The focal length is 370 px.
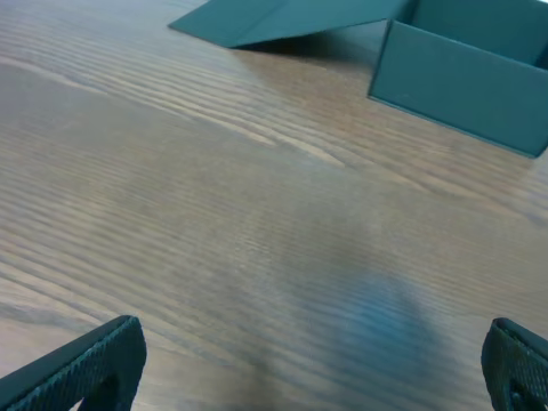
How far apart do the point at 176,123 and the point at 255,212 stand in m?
0.117

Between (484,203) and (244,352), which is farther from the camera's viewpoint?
(484,203)

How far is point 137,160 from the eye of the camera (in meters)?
0.299

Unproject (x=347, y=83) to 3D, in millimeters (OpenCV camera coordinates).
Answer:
(80, -131, 394)

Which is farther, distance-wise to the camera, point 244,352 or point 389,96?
point 389,96

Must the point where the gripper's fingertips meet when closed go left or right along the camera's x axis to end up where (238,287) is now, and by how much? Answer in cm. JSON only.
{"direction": "left", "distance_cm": 3.0}

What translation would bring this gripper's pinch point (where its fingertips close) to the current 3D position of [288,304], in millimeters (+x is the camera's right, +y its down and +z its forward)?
(1, 27, 135)

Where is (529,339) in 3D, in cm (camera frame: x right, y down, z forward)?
(5.5, 2.9, 7.4)

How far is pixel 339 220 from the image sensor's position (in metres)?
0.274

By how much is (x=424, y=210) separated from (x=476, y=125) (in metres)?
0.128

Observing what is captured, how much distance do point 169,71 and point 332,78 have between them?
0.168 meters

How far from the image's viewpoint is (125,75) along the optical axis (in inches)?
14.48

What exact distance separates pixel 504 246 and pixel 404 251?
0.276 ft

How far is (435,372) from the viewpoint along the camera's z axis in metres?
0.207

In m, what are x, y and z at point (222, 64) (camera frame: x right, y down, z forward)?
(-0.053, -0.148, 0.395)

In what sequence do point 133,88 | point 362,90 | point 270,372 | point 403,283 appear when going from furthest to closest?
point 362,90 > point 133,88 > point 403,283 > point 270,372

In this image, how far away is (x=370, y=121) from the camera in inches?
14.00

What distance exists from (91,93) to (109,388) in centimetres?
32.2

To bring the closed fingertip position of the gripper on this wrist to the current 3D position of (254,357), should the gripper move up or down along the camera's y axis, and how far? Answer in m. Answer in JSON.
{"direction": "down", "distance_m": 0.051}

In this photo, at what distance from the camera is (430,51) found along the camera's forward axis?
320 mm

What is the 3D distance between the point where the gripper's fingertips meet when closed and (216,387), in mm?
126

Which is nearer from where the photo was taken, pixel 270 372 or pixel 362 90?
pixel 270 372

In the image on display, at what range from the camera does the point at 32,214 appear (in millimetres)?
260

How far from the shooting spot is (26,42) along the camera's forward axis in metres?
0.390

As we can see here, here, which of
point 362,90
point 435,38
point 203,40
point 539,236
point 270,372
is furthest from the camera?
point 203,40

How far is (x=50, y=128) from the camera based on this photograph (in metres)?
0.314

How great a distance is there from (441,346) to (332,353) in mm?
68
